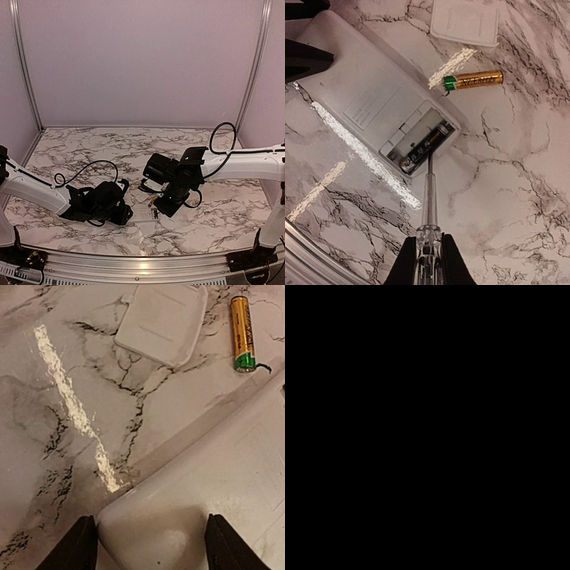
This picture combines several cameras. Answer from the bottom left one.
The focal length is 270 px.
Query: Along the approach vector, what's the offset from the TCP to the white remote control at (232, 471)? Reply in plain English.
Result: That'd be 1.8 cm.
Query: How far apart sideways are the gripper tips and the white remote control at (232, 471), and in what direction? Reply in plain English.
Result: Around 3.3 cm right.
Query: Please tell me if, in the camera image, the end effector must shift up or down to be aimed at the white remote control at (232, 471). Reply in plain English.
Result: In the picture, up.
